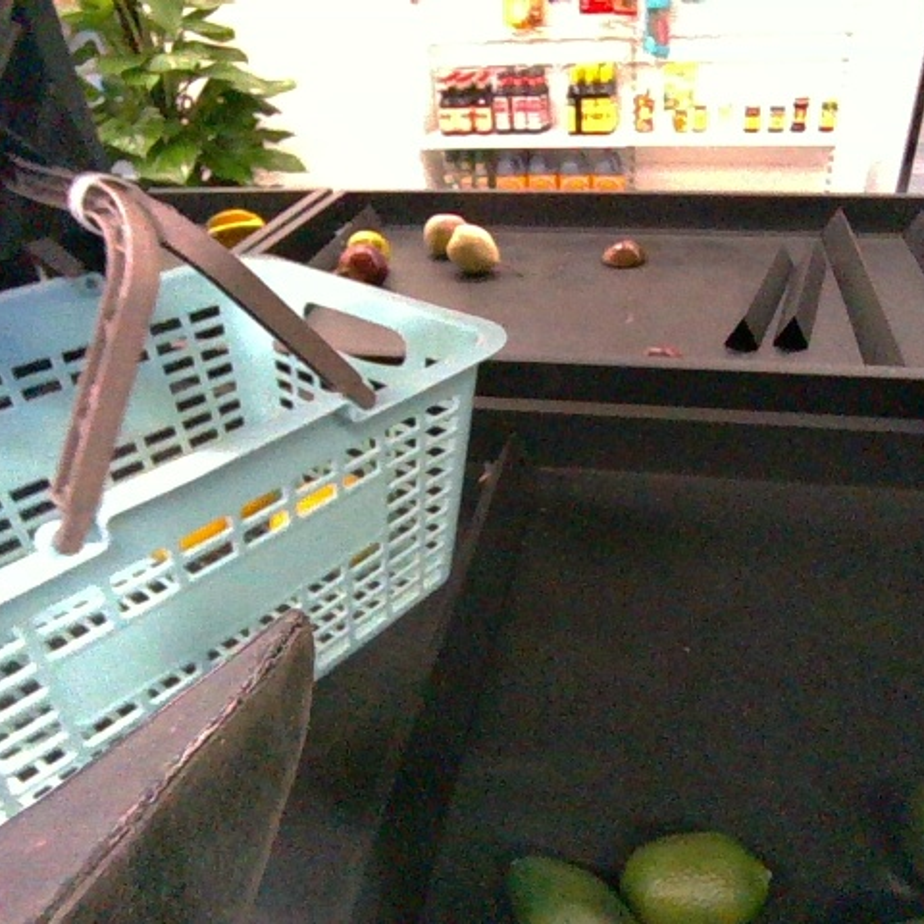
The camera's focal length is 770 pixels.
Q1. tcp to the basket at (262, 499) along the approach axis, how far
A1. 245 millimetres ahead.

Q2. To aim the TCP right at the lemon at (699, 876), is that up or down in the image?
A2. Needs to go down.

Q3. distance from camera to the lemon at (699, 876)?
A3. Around 434 millimetres.

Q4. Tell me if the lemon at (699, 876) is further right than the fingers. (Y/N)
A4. Y

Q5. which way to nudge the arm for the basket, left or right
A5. Left.

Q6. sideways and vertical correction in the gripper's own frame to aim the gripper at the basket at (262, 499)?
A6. Move 158 millimetres left and 132 millimetres down.

